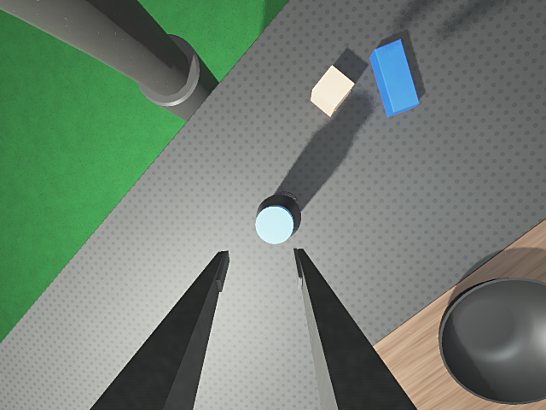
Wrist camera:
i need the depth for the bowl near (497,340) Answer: 28.4 cm.
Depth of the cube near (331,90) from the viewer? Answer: 25.1 cm.
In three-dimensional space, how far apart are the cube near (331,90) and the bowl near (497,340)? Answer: 38.5 cm.
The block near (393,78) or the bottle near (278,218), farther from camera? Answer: The block.
